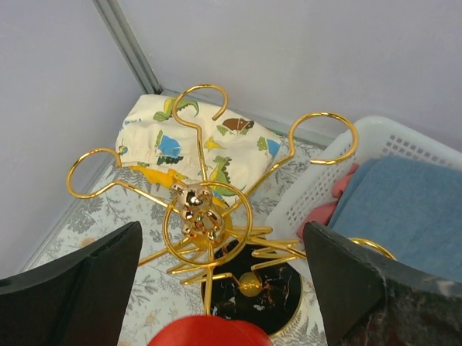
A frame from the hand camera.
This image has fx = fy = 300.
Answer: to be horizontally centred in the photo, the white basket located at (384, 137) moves left.
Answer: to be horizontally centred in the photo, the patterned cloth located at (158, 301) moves right.
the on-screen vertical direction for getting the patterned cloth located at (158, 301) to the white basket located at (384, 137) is up
